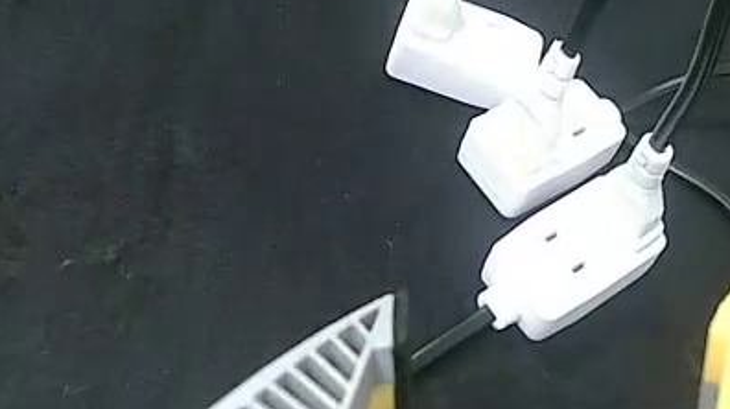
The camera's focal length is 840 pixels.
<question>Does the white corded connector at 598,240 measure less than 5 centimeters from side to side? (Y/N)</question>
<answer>Y</answer>
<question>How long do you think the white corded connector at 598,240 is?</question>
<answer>Roughly 6 centimeters</answer>
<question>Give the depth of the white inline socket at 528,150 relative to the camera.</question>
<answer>Roughly 25 centimeters</answer>
